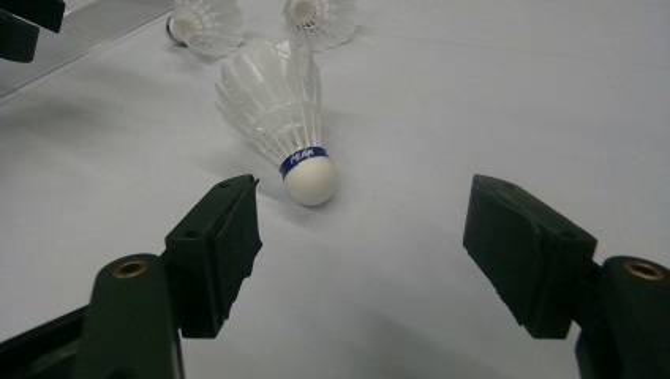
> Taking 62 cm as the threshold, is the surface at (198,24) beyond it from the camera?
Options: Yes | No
No
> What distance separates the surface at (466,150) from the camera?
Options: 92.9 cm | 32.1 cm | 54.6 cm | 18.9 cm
18.9 cm
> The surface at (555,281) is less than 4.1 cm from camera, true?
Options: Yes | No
No
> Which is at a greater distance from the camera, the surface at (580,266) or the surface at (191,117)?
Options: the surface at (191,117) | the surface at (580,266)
the surface at (191,117)
